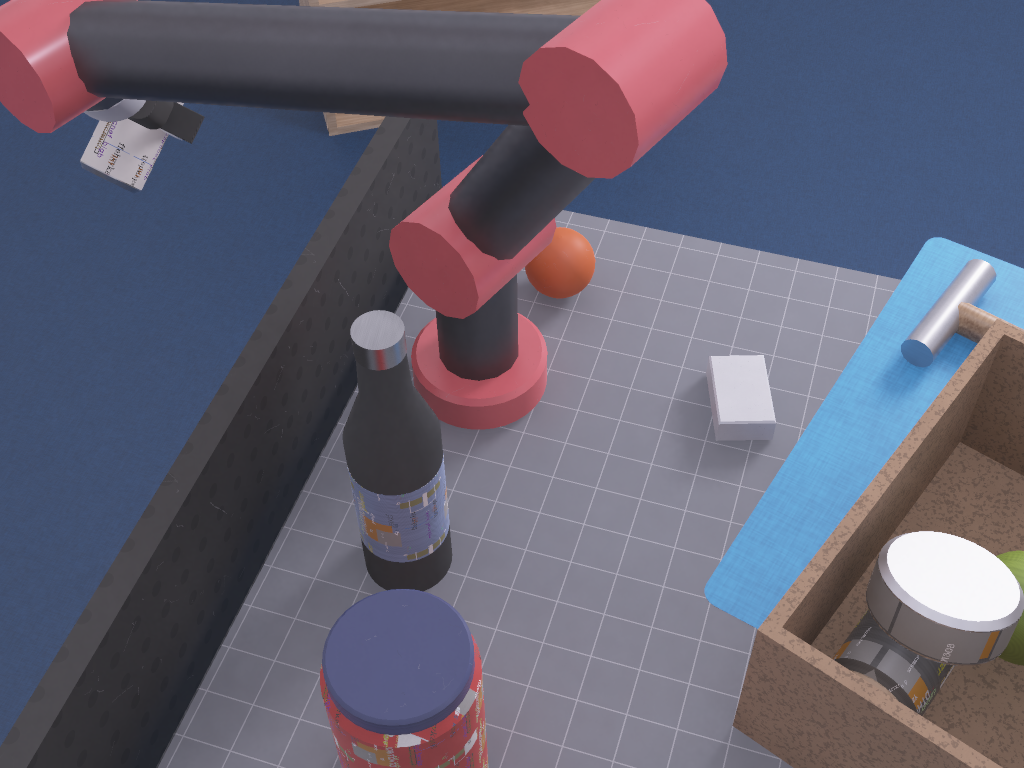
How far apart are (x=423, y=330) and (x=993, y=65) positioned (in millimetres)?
2071

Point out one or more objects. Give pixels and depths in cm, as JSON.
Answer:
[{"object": "bottle", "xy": [395, 462], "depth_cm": 76.4}, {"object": "jar", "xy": [404, 684], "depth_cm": 66.4}]

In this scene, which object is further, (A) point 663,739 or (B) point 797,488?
(B) point 797,488

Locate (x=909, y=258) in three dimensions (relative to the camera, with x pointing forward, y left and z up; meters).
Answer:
(2.296, -0.706, 0.223)

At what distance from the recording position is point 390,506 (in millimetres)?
794

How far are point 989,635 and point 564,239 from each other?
0.45m

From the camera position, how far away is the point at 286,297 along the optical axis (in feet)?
2.98

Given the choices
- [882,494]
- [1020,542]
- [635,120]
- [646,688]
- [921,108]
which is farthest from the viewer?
[921,108]

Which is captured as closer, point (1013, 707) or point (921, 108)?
point (1013, 707)

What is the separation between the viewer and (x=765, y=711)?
0.77 metres

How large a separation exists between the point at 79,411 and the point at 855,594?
5.076 feet

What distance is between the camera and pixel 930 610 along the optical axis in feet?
2.38

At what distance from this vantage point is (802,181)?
243.2 cm

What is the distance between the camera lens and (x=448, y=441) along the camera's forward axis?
0.96m

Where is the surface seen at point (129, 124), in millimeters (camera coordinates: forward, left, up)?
(1041, 308, 209)

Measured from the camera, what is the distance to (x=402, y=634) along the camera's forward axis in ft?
2.24

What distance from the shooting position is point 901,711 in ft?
2.24

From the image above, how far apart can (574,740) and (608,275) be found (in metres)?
0.41
